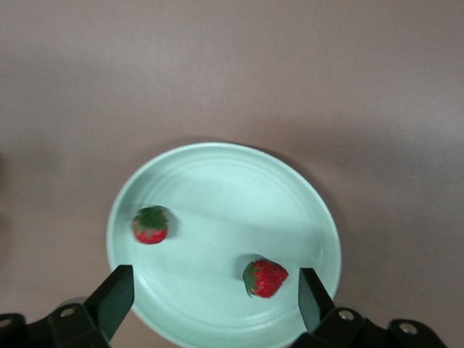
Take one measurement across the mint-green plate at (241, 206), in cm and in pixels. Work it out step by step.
Physical size ~ 20.5 cm
Edges: (107, 245), (339, 245)
Size in pixels = 339 - 107 = 232 px
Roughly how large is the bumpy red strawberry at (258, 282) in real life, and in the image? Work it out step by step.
Physical size ~ 3.6 cm
Edges: (249, 295), (273, 262)
Size in pixels = sqrt((273 - 249)**2 + (295 - 262)**2) = 41 px
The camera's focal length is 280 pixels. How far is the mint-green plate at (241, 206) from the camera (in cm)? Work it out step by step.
Depth = focal length * physical size / size in pixels = 280 * 20.5 / 232 = 24.7 cm
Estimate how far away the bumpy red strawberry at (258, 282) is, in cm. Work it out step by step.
Depth = focal length * physical size / size in pixels = 280 * 3.6 / 41 = 24.6 cm
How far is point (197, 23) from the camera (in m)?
0.232
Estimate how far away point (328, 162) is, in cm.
24.3
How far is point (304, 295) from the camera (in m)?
0.138
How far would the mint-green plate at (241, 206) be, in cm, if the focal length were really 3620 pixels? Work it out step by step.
Depth = focal length * physical size / size in pixels = 3620 * 20.5 / 232 = 319.9 cm
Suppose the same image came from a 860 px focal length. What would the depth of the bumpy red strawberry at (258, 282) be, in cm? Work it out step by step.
Depth = focal length * physical size / size in pixels = 860 * 3.6 / 41 = 75.5 cm
